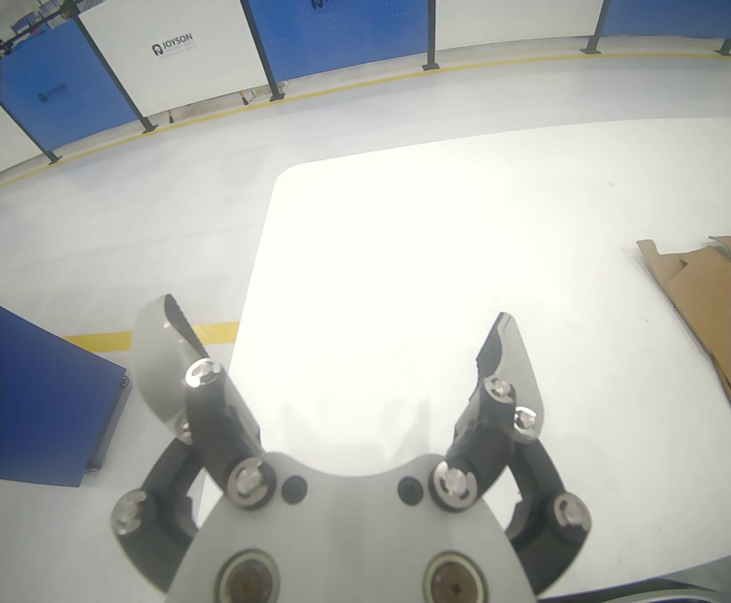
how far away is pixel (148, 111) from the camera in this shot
116.8in
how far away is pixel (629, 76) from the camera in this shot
74.0in
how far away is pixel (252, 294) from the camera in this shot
14.3in
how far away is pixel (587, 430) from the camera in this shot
8.5in
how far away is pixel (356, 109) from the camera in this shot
90.1in
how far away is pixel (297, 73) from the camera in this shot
105.4in
